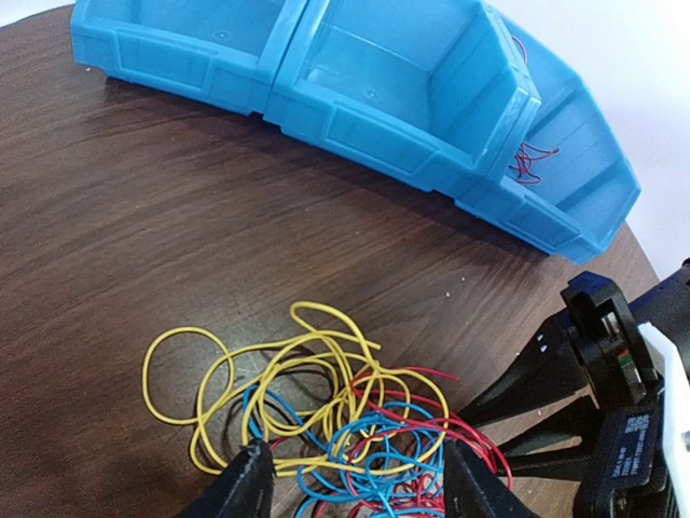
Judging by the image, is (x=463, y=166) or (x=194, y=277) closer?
(x=194, y=277)

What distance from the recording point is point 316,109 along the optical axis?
0.21 meters

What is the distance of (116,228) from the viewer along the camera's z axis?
0.17m

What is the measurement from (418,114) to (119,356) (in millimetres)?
320

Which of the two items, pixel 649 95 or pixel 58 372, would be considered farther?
pixel 649 95

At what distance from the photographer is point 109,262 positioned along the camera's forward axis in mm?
164

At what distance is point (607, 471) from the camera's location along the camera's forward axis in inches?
2.79

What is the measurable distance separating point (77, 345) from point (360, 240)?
7.09 inches

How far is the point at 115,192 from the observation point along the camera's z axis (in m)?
0.18

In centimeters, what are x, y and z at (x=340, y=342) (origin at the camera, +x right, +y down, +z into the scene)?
(-0.8, 4.1, 20.0)

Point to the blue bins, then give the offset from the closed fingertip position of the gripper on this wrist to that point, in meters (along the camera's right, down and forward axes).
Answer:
[410,97], offset (0.056, -0.228, 0.246)

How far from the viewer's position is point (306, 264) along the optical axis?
0.21m

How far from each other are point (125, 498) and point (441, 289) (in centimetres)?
22.7

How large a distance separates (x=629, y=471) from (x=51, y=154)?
1.022ft

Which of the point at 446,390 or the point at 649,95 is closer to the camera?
the point at 446,390

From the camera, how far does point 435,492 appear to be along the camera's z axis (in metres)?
0.16

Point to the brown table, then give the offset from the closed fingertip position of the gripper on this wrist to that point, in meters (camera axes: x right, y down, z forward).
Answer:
(130,194), offset (-0.133, -0.097, 0.091)

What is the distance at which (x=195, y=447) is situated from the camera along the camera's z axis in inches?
5.77

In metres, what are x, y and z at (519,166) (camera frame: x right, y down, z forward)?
(0.183, -0.114, 0.364)
